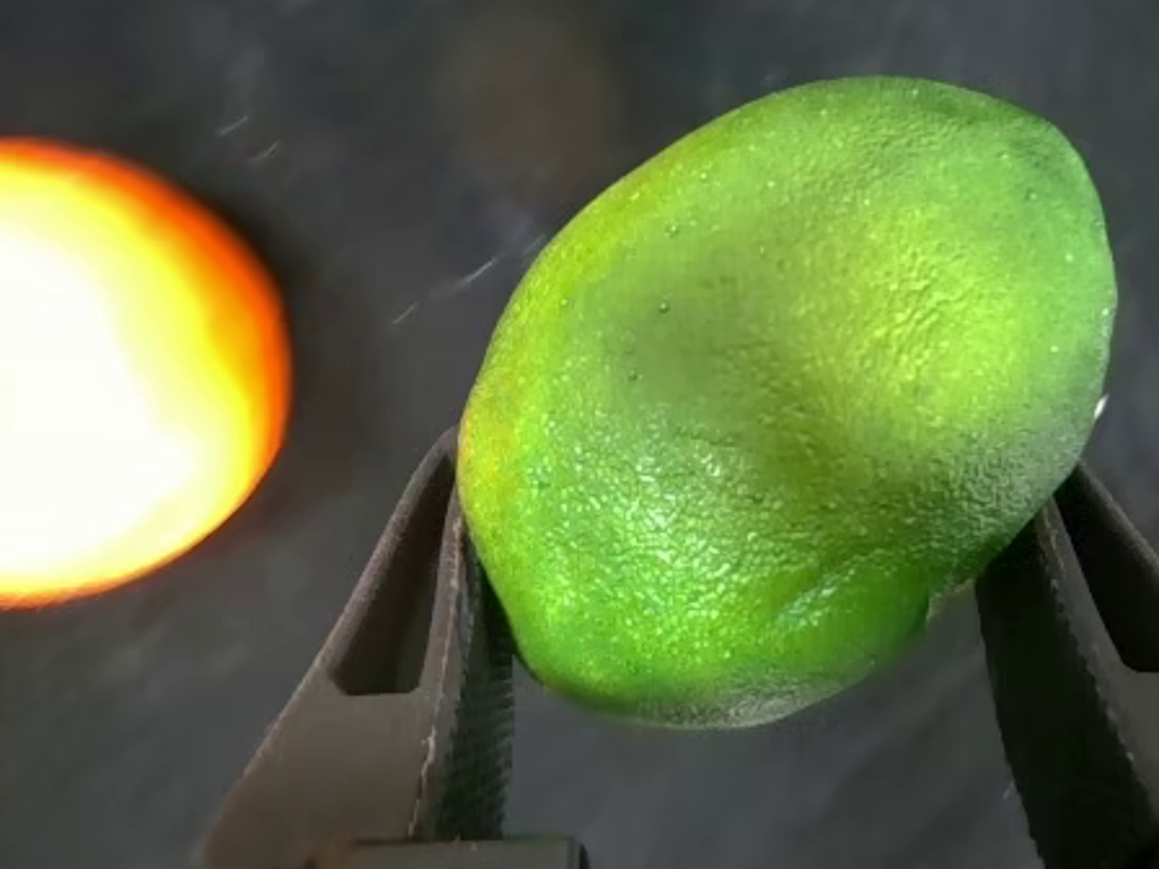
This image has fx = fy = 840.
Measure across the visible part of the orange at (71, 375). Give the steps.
Actual size ≈ 7.4 cm
Opposite edges: (71, 148), (71, 598)
Size in the image = 598 - 148 = 450 px
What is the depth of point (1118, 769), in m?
0.064
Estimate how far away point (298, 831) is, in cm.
6.1
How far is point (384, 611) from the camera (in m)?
0.079
